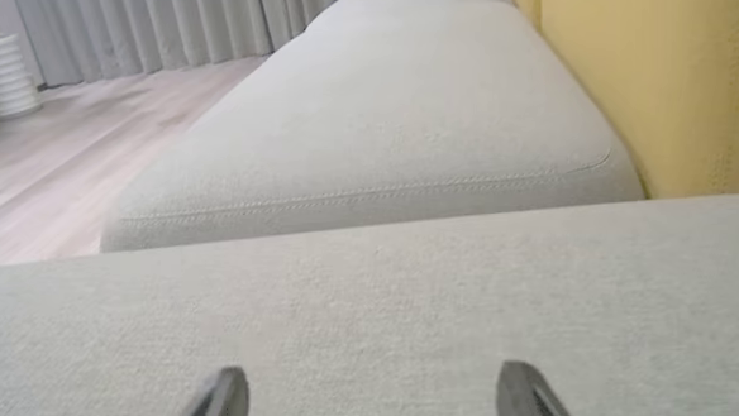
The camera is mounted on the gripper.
**Question:** What's the camera's distance to the surface at (x=391, y=290)? Give it in centimetres. Return JSON.
**Answer:** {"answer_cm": 32.1}

**Question:** How much farther away does the surface at (x=37, y=137) sit than the surface at (x=284, y=115)? Give it in centimetres. Return JSON.
**Answer:** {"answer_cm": 203.4}

**Question:** Which is more close to camera, the surface at (x=199, y=60) or the surface at (x=411, y=132)? Return JSON.
**Answer:** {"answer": "surface at (x=411, y=132)"}

**Question:** am i right that the surface at (x=243, y=354) is further from camera than the surface at (x=338, y=92)
Return JSON.
**Answer:** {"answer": false}

**Question:** How far would I have to move to get from the surface at (x=391, y=290) to the surface at (x=284, y=115) in a straight line? Give it in centimetres. Return JSON.
**Answer:** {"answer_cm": 48.9}

